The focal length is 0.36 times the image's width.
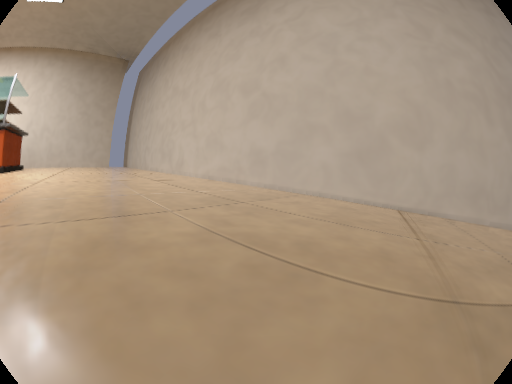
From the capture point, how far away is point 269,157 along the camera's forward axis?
2.008 metres

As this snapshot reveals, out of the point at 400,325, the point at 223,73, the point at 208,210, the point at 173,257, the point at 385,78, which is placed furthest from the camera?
the point at 223,73

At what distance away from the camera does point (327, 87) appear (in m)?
1.544

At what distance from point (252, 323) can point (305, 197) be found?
1423 mm

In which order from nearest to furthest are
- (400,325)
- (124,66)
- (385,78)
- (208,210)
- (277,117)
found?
(400,325) < (208,210) < (385,78) < (277,117) < (124,66)

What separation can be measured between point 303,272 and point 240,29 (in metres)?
3.438

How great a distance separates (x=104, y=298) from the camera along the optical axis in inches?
6.45

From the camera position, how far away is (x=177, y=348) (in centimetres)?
13.1

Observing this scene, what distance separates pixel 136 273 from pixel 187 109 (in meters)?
3.437

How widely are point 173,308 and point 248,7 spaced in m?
3.916

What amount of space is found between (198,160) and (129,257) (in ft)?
8.821

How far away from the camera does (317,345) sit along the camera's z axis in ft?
0.495

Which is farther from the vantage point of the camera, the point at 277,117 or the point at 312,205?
the point at 277,117

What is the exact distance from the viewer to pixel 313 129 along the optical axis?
66.13 inches

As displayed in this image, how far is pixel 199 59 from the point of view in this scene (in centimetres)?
287.1

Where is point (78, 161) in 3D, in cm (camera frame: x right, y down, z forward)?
(-590.7, -101.5, 403.5)

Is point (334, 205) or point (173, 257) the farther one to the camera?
point (334, 205)

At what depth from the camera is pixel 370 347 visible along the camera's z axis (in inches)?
5.17

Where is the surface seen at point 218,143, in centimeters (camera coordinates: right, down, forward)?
(-53.2, -68.8, 251.3)

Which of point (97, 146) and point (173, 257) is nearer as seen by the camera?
point (173, 257)

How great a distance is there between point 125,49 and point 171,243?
740.6 centimetres

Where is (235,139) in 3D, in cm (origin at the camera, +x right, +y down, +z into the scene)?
(-26.6, -68.0, 231.0)

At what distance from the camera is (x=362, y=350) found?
13.0cm
